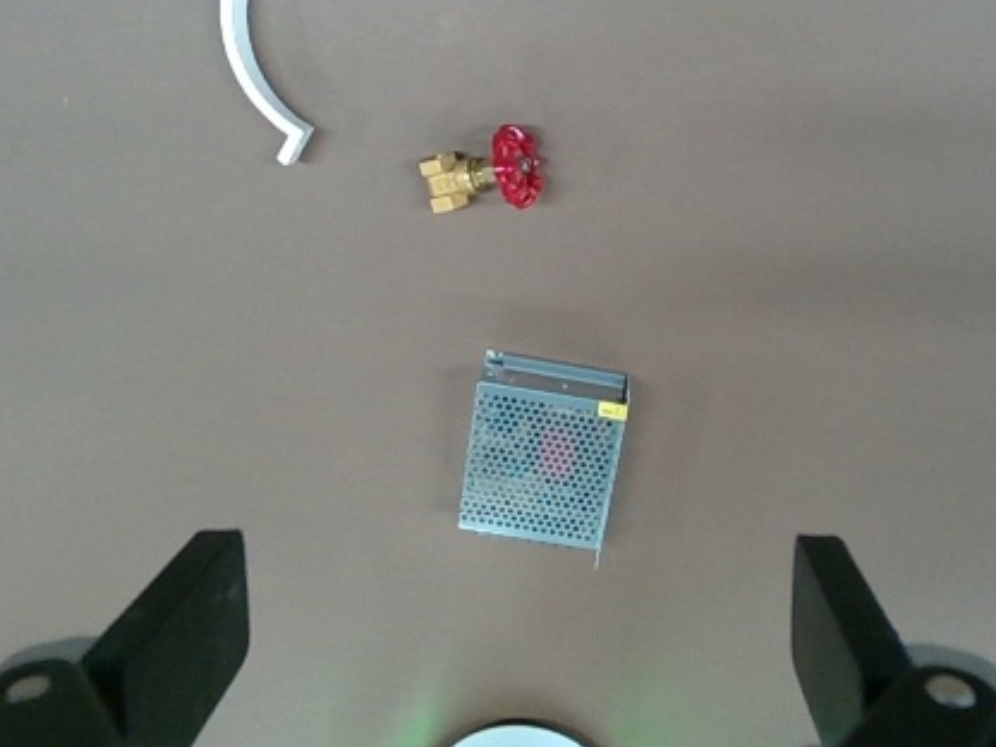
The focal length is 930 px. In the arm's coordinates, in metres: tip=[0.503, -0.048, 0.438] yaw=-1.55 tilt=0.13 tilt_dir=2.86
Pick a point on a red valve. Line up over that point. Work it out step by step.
Red valve: pixel (518, 178)
Going straight down, the gripper lands at: (588, 183)
Offset right in the image ≈ -0.041 m
Offset up in the image ≈ 0.011 m
Image right, in the arm's axes = (cos(yaw), sin(yaw)) = (cos(-1.55), sin(-1.55)) = (0.021, -1.000)
Image up, in the arm's axes = (-sin(yaw), cos(yaw)) = (1.000, 0.021)
Move = offset right * image right + offset up * image up = -0.041 * (0.021, -1.000) + 0.011 * (1.000, 0.021) = (0.010, 0.041) m
Goal = tip + move = (0.503, -0.048) + (0.010, 0.041) = (0.513, -0.007) m
Length of the move = sqrt(0.010^2 + 0.041^2) = 0.042 m
Lined up already (within 0.02 m)? 0.042 >= 0.02, so no
